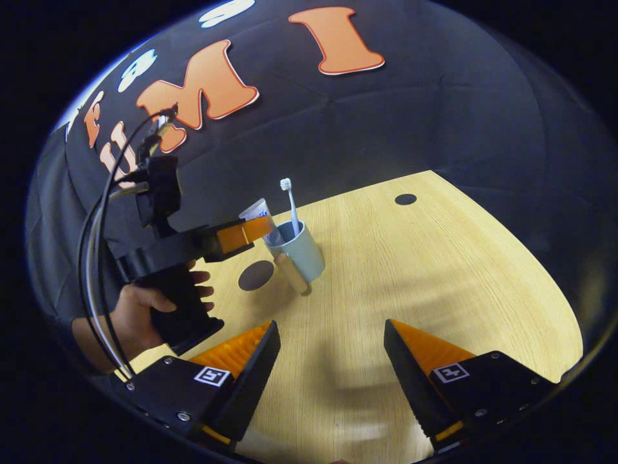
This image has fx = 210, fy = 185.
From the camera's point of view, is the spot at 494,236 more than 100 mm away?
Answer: Yes.
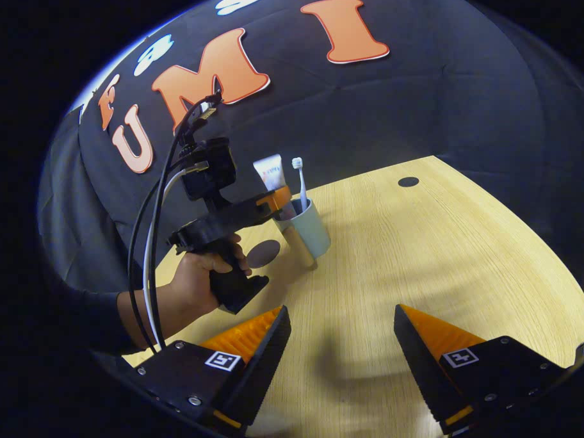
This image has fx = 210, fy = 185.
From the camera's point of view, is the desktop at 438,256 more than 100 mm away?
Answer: Yes.
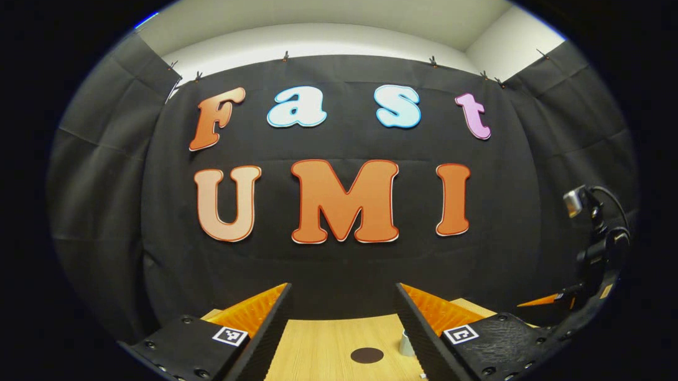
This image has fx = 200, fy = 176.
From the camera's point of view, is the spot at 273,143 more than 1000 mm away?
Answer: No.
